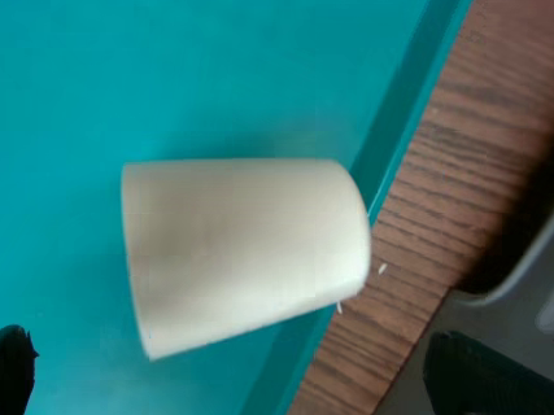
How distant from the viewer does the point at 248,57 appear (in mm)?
204

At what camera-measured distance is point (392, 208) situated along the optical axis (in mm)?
213

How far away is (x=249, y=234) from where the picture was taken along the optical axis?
142 millimetres

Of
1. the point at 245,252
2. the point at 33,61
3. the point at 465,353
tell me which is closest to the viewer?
the point at 465,353

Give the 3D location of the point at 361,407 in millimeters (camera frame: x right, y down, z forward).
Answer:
(41, 99, 215)

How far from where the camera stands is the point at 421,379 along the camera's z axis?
0.666 ft

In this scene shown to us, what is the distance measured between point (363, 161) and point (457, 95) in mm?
58

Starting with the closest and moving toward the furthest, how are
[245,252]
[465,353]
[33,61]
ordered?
[465,353] < [245,252] < [33,61]

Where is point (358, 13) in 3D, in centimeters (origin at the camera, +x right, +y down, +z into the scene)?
(3.9, -9.5, 20.7)

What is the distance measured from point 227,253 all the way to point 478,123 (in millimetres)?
149

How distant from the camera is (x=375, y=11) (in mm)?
208

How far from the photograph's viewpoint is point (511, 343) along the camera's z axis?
16.9 cm

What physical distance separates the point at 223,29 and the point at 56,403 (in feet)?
0.670

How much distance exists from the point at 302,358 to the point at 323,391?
0.102 feet

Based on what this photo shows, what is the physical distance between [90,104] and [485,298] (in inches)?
7.95

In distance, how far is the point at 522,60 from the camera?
8.54 inches

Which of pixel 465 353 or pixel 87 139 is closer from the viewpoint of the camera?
pixel 465 353

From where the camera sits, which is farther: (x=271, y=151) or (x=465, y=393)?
(x=271, y=151)

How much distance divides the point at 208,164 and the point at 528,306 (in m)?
0.133

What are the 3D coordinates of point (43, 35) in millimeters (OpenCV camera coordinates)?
(-117, -86, 196)

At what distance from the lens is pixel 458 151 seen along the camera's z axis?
215 mm

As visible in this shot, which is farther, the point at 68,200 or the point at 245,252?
the point at 68,200

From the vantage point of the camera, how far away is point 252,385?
20.7cm
